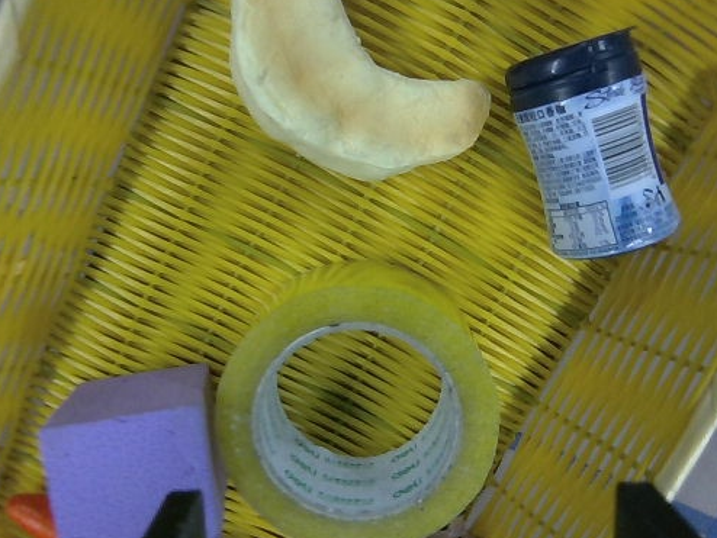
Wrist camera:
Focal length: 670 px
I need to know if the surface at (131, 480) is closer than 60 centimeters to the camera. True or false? True.
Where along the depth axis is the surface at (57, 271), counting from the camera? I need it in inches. 11.3 inches.
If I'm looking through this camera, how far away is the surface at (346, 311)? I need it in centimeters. 25.2 centimeters.
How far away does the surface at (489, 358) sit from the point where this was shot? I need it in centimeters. 30.6 centimeters.
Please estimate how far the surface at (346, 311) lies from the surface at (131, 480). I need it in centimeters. 10.1 centimeters.
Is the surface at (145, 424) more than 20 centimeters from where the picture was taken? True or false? True.
